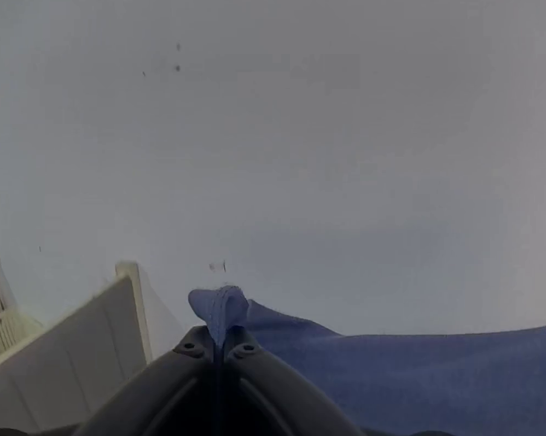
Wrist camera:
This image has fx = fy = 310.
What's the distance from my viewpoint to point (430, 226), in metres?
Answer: 0.755
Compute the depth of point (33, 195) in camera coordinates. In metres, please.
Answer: 0.888
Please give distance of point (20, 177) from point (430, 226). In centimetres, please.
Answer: 134.7
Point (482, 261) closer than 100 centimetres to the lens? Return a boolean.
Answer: True
